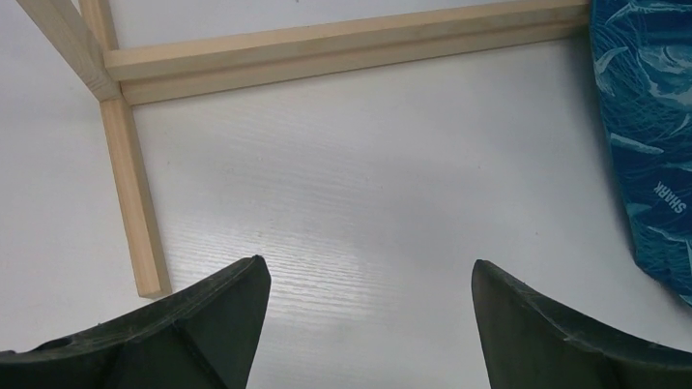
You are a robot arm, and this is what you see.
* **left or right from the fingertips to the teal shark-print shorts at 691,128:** Right.
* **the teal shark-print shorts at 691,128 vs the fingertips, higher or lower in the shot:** Higher.
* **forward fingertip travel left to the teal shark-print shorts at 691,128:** 5.6 in.
